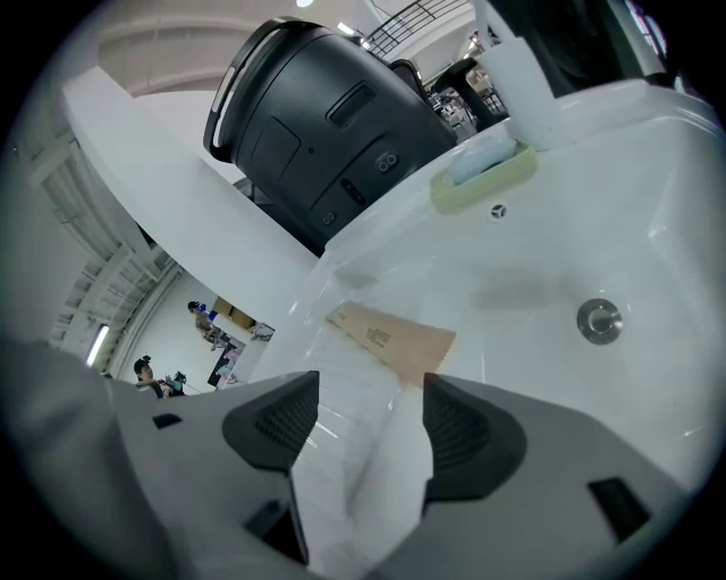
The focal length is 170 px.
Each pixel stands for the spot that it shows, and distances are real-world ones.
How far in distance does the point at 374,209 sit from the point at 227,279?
0.466m

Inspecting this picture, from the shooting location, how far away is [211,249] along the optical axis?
1.173ft

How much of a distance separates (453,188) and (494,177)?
46 millimetres

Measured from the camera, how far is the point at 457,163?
0.516 ft

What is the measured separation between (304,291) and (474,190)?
327mm

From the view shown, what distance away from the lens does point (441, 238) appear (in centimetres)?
20.3

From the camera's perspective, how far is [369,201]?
431 millimetres

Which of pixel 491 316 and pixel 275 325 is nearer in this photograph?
pixel 491 316

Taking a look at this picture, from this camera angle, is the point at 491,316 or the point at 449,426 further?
the point at 491,316

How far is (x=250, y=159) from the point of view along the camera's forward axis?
15.14 inches

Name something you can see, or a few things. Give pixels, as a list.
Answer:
- box (390, 333)

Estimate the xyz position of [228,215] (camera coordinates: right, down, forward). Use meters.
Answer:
(-0.381, -0.205, 0.376)

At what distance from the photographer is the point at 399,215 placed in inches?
9.61

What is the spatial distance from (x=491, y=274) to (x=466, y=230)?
6.4 cm

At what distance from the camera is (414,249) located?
234mm

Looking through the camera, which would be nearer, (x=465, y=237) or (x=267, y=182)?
(x=465, y=237)

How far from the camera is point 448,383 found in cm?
7.1

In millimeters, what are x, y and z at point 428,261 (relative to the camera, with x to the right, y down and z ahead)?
(86, -40, 229)
